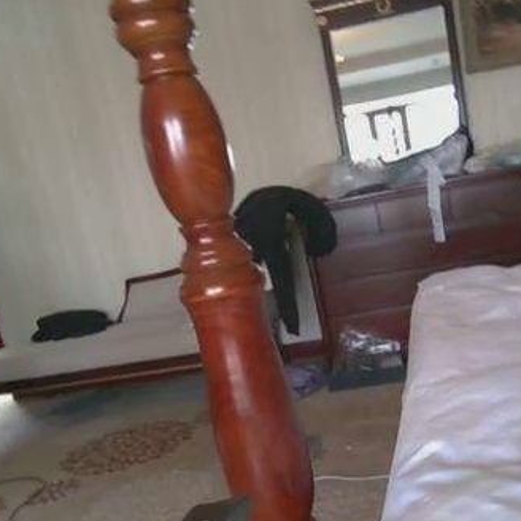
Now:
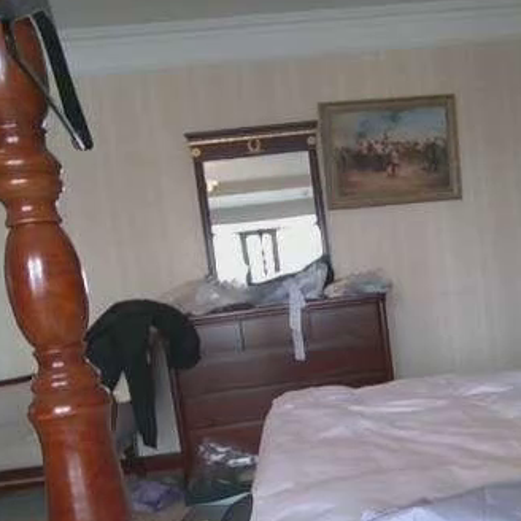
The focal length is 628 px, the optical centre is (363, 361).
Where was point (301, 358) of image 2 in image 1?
[440, 239]
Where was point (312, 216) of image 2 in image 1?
[444, 87]
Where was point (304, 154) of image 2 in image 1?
[438, 11]
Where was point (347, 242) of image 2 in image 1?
[487, 109]
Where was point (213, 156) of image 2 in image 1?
[340, 23]
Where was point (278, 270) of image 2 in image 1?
[410, 149]
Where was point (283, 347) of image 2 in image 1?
[421, 228]
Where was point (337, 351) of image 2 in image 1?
[479, 231]
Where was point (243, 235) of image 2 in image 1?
[372, 115]
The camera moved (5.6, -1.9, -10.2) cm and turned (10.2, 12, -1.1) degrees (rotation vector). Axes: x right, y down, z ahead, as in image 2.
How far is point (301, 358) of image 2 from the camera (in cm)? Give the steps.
Match in image 1: (440, 239)
Lens distortion: small
Without the rotation = (440, 239) rotated by (-10.2, -12, 1.1) degrees = (309, 353)
Disparity in x = 309 - 301 = 8 px, too small to triangulate
Depth by eye ≈ 327.9 cm
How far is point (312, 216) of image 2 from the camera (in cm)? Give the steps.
Match in image 1: (444, 87)
Lens distortion: small
Without the rotation = (444, 87) rotated by (-10.2, -12, 1.1) degrees = (315, 213)
Disparity in x = 315 - 312 = 3 px, too small to triangulate
Depth by eye ≈ 369.7 cm
